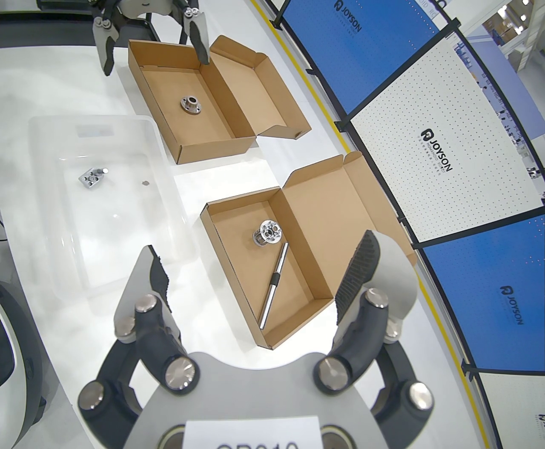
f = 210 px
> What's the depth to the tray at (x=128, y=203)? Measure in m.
0.397 meters from the camera.
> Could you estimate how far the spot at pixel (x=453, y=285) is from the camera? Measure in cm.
It's roughly 166.7 centimeters from the lens.
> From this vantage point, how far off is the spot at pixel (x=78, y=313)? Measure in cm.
About 30.9 centimeters.
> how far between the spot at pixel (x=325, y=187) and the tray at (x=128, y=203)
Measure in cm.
They're about 45.0 centimeters apart.
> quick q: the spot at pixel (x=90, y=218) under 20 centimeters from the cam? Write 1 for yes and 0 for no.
0
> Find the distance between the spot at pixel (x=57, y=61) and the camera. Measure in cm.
Roughly 40.4 centimeters.
